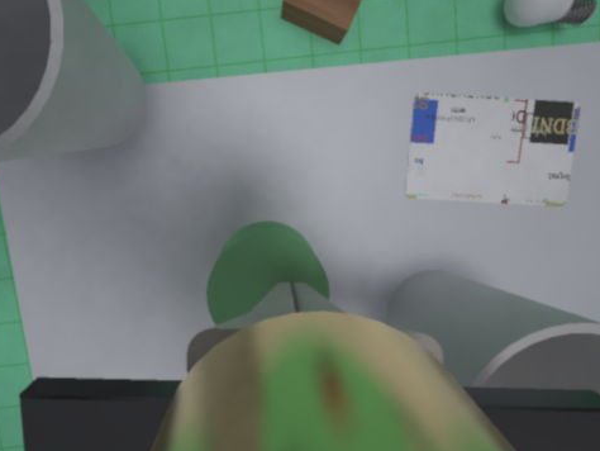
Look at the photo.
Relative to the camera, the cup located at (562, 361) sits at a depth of 6 in.
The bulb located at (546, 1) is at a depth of 6 in.
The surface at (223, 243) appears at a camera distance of 7 in.
